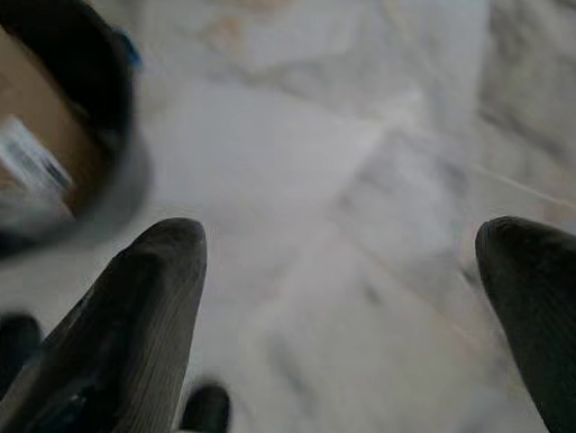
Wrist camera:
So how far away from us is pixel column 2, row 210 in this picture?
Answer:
In this image, the depth of pixel column 2, row 210 is roughly 52.6 cm.
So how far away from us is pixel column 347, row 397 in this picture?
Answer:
In this image, the depth of pixel column 347, row 397 is roughly 70.1 cm.
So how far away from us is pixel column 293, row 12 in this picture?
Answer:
In this image, the depth of pixel column 293, row 12 is roughly 80.6 cm.
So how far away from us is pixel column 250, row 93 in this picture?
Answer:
In this image, the depth of pixel column 250, row 93 is roughly 76.6 cm.
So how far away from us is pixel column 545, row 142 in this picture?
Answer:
In this image, the depth of pixel column 545, row 142 is roughly 86.4 cm.
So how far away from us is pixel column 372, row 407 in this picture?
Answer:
In this image, the depth of pixel column 372, row 407 is roughly 70.6 cm.
